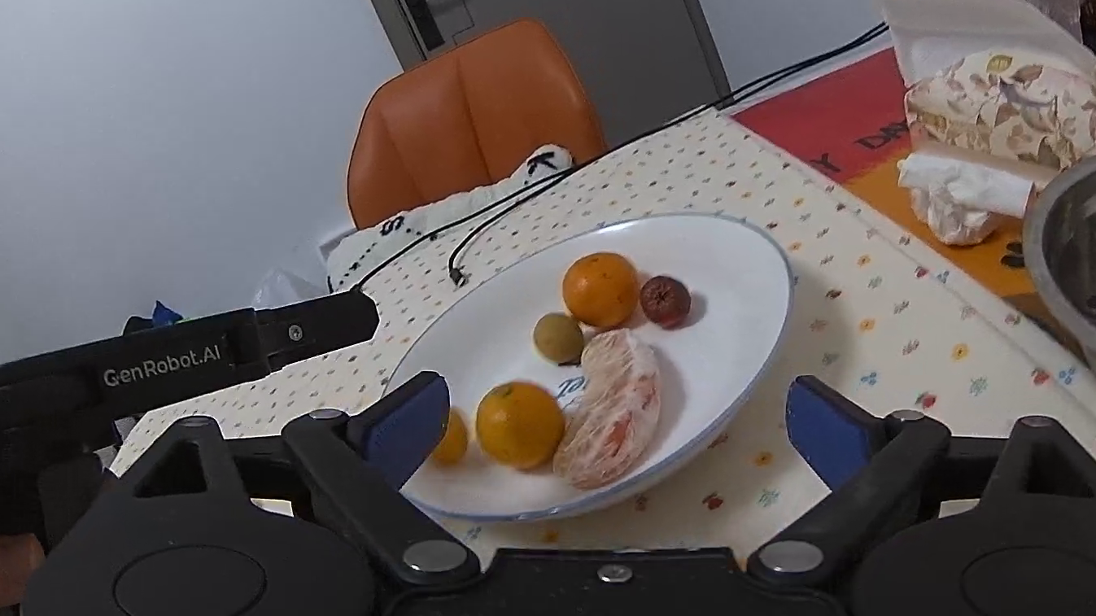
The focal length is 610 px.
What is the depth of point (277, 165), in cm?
164.3
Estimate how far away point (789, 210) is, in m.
0.368
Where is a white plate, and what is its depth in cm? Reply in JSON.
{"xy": [735, 268], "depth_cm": 29.2}
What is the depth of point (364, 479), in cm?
7.1
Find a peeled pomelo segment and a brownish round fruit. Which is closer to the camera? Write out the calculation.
Peeled pomelo segment: at (613, 423), depth ≈ 22.7 cm
Brownish round fruit: at (667, 302), depth ≈ 29.6 cm
Comparison: 22.7 < 29.6
Answer: peeled pomelo segment
